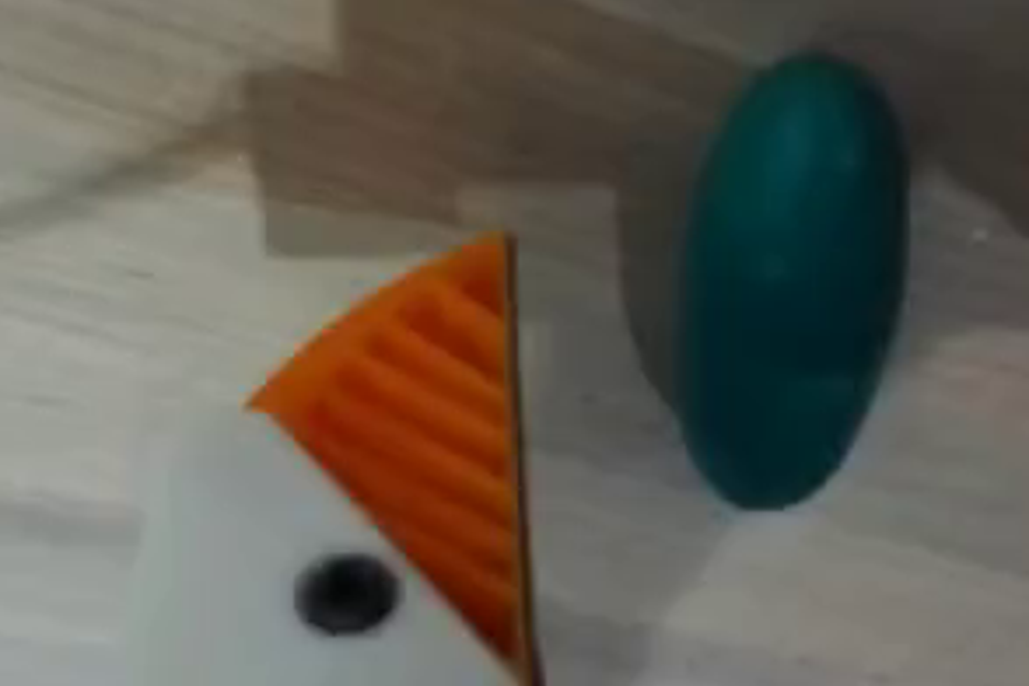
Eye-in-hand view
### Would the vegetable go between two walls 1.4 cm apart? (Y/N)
N.

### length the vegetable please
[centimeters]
6.9 cm.

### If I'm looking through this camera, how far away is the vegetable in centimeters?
17.1 cm.

